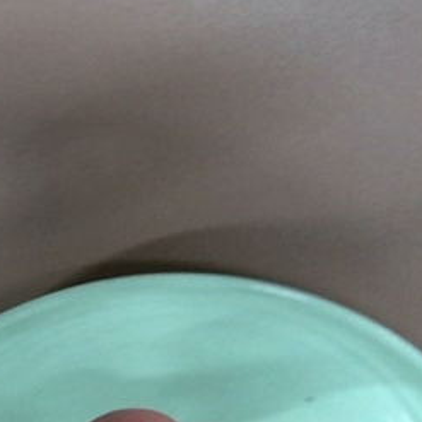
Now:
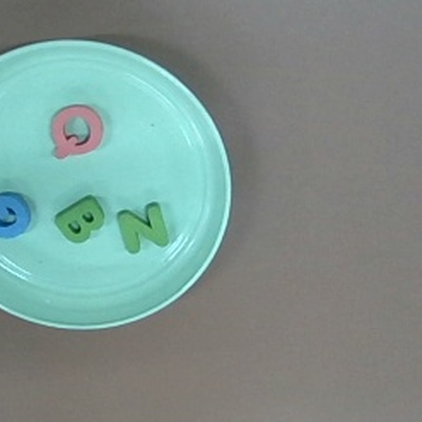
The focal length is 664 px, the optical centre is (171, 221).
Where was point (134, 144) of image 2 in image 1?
out of view
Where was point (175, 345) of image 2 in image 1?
out of view
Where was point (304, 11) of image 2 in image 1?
out of view
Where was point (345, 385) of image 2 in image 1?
out of view
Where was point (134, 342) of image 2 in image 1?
out of view
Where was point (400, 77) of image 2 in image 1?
out of view
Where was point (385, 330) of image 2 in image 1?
out of view
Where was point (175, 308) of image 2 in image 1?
out of view
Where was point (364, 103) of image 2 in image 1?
out of view
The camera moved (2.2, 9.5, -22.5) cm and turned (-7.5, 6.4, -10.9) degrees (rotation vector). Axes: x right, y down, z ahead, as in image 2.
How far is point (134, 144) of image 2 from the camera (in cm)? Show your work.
In image 1: out of view, so can't triangulate
Depth by eye ~ 43.5 cm
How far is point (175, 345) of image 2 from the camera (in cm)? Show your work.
In image 1: out of view, so can't triangulate
Depth by eye ~ 50.2 cm
